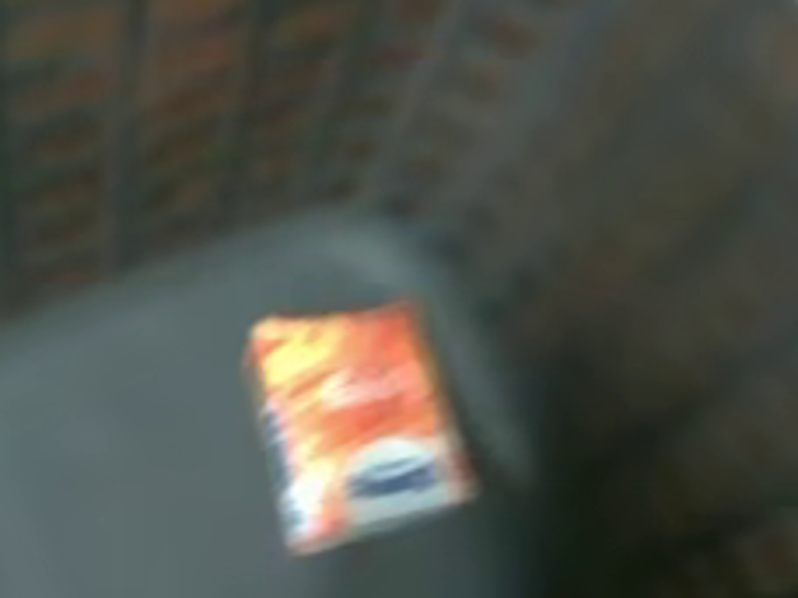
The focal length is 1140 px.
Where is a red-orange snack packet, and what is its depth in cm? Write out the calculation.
Pixel: (358, 431)
Endpoints: (321, 317), (384, 525)
Size in pixels = sqrt((384 - 321)^2 + (525 - 317)^2) = 217 px
True size ≈ 7.1 cm
Distance from the camera = focal length * true size / size in pixels = 1140 * 7.1 / 217 = 37.3 cm
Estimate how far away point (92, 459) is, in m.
0.36
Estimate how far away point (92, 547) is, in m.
0.35
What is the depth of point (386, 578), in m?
0.37
